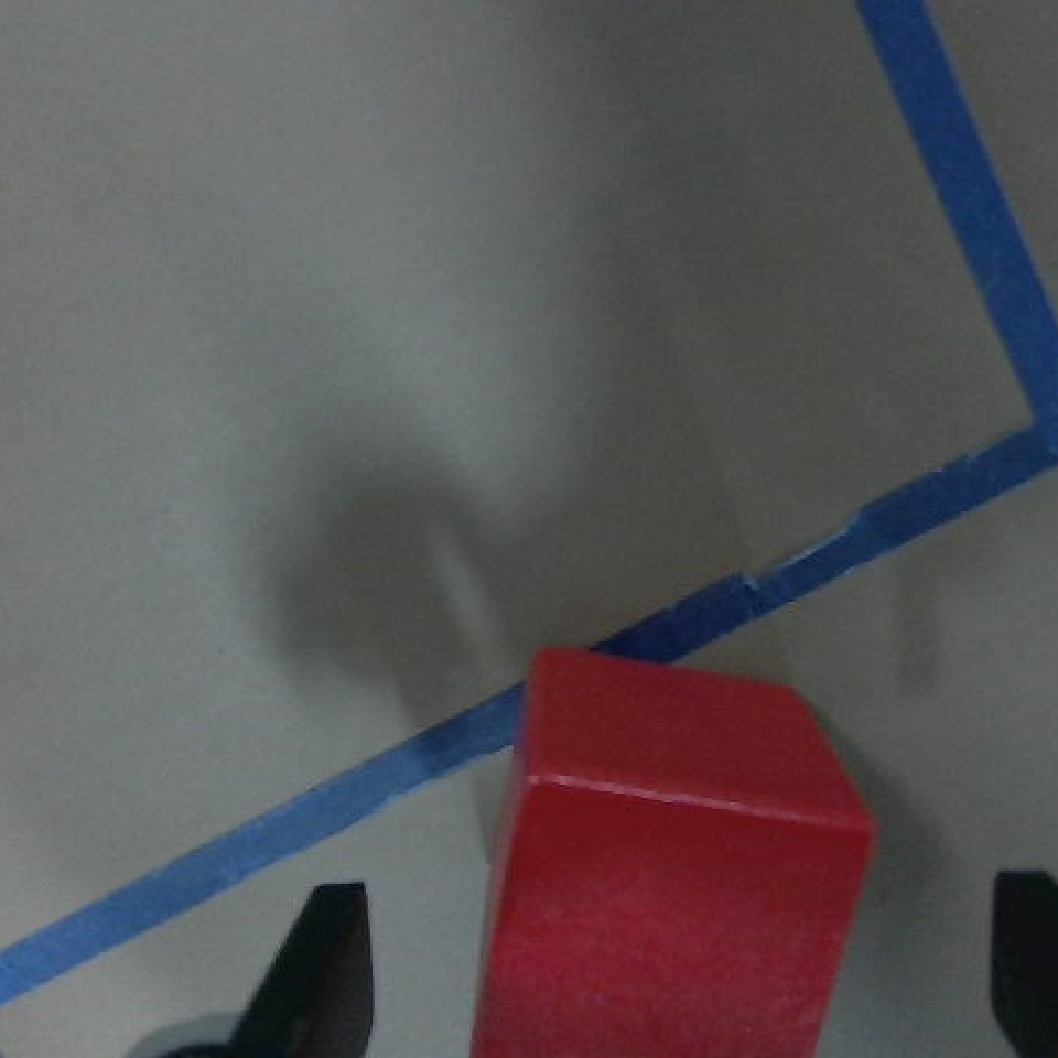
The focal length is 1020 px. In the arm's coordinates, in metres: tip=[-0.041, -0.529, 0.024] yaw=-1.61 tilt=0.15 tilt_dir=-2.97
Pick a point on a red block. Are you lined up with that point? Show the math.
Red block: pixel (688, 832)
Spot straight below the gripper: (673, 898)
Error right in the image ≈ -0.001 m
Error up in the image ≈ 0.025 m
Image right, in the arm's axes = (cos(yaw), sin(yaw)) = (cos(-1.61), sin(-1.61)) = (-0.039, -0.999)
Image up, in the arm's axes = (-sin(yaw), cos(yaw)) = (0.999, -0.039)
Move = error right · image right + error up · image up = -0.001 · (-0.039, -0.999) + 0.025 · (0.999, -0.039) = (0.025, 0.000) m
New position = tip + move = (-0.041, -0.529) + (0.025, 0.000) = (-0.016, -0.529) m
Distance to move = √(0.025² + 0.000²) = 0.025 m
Lined up (within 0.02 m)? 0.025 ≥ 0.02, so no
